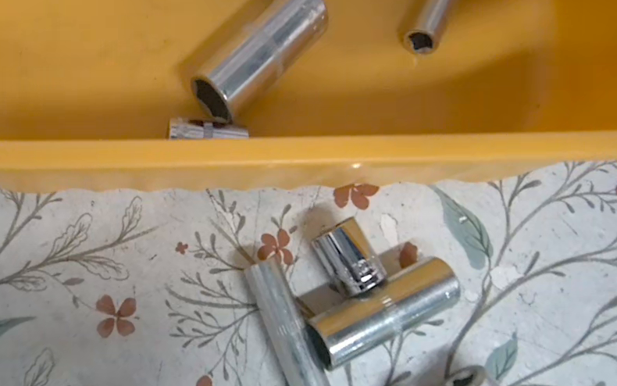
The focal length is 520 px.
Can you tell how far the surface at (464, 190) is from the camera?
a. 10.7 centimetres b. 20.4 centimetres c. 5.6 centimetres d. 38.7 centimetres
b
How far do you reckon the surface at (464, 190) is from the surface at (94, 79)?
a. 13.2 centimetres b. 3.2 centimetres c. 6.5 centimetres
a
Measure how far the surface at (481, 302) and the surface at (54, 25) are from each other.
a. 61.6 centimetres b. 16.9 centimetres c. 32.3 centimetres
b
Now find how far the surface at (319, 280) is from the surface at (30, 230).
a. 4.8 centimetres b. 19.5 centimetres c. 9.6 centimetres d. 2.4 centimetres
c
Along the viewing direction, how far away is the surface at (30, 230)?
a. 8.1 centimetres b. 15.3 centimetres
b
Pick the farther one: the surface at (54, 25) or the surface at (354, 107).
a. the surface at (354, 107) b. the surface at (54, 25)
a
is the camera less than 30 centimetres away from the surface at (481, 302)
a. No b. Yes
b
Guess how far the surface at (94, 79) is from the lens.
a. 34.3 centimetres b. 69.8 centimetres c. 16.9 centimetres
c
